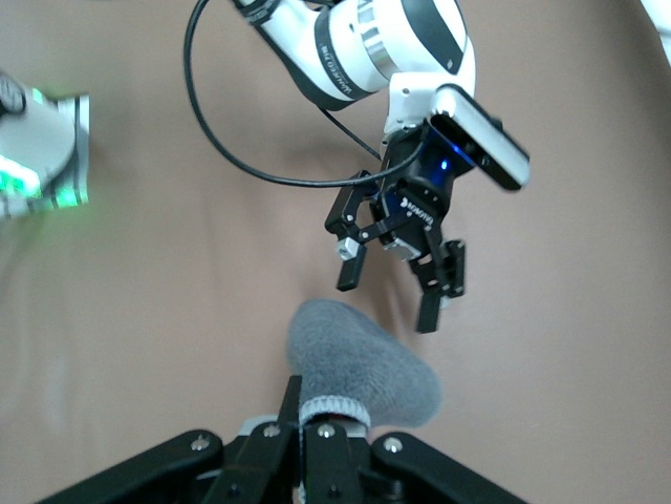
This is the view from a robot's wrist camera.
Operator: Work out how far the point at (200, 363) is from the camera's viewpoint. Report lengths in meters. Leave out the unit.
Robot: 0.55
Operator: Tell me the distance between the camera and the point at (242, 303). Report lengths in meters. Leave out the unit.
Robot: 0.56
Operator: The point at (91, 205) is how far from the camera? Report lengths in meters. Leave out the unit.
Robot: 0.62
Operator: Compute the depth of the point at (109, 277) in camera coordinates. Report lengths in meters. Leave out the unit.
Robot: 0.59
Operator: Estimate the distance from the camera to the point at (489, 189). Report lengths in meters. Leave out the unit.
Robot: 0.58
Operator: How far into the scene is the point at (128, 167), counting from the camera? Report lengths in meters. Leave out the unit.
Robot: 0.64
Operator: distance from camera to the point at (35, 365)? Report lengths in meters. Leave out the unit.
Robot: 0.56
